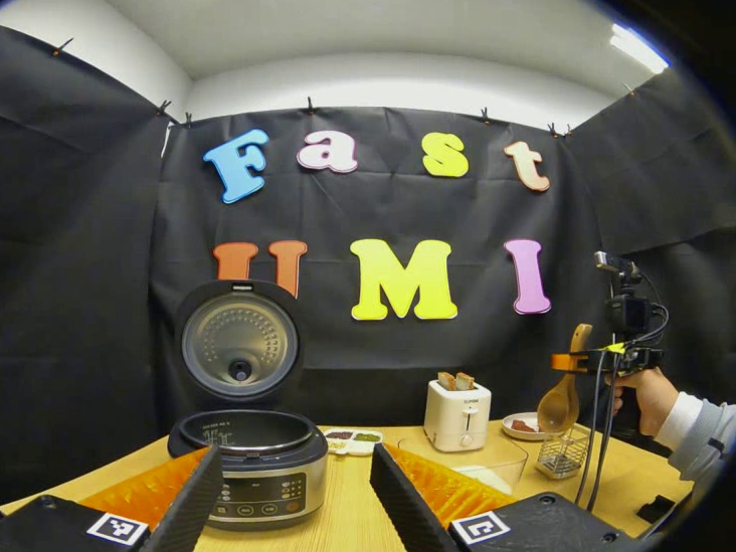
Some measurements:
Compare the depth of pixel [313, 412] and the rice cooker at [258, 453]. Which is farther?

Pixel [313, 412].

How much distance separates the camera from pixel [181, 145], in m?

1.142 m.

Between the rice cooker at [258, 453] and pixel [181, 145], how far is it, in m?

1.417 m.

What is the depth value of pixel [244, 161], in m?

1.182 m.

How far back from the lens is pixel [234, 137], in m?

1.224 m.

Give me the depth of pixel [339, 550]. I need it in m.

0.248 m.

camera to pixel [244, 494] distance pls
I need it in m.

0.259 m.

Estimate the distance between the camera and pixel [406, 282]. I need it in m.

1.045 m.

